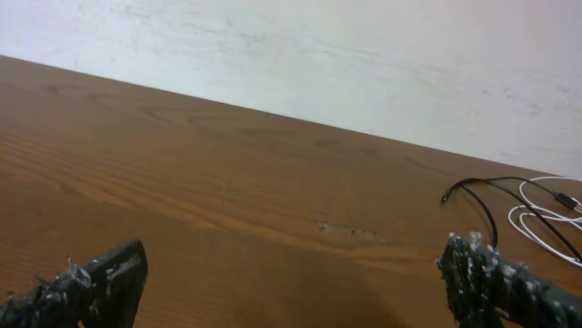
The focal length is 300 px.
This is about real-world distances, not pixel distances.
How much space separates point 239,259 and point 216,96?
406mm

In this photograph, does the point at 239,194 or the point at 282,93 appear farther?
the point at 282,93

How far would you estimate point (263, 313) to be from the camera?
0.833ft

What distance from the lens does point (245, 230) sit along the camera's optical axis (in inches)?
13.04

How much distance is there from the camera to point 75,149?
0.41 meters

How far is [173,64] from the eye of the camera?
1.949 ft

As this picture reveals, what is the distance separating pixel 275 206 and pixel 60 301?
315mm

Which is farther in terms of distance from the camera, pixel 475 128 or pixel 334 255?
pixel 475 128

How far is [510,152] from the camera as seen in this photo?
0.58 m

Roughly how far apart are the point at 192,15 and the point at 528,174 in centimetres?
71.0

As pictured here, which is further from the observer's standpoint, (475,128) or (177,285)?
(475,128)

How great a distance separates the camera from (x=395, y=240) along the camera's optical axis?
14.01 inches

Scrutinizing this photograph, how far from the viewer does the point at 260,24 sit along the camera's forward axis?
53.5 cm

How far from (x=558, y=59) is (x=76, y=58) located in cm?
91.3

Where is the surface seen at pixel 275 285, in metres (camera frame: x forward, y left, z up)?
(0.279, 0.012, -0.116)

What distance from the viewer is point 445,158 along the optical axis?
570 mm

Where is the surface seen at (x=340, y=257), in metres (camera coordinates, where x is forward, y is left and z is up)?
(0.320, -0.057, -0.103)

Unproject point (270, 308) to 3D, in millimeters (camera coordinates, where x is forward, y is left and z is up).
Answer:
(259, 16, -128)

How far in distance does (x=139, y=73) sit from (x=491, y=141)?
2.383ft

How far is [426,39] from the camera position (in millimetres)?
508

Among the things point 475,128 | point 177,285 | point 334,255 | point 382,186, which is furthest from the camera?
point 475,128

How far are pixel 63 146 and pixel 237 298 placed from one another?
33.8 cm

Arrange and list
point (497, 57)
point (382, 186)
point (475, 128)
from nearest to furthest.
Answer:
point (382, 186), point (497, 57), point (475, 128)
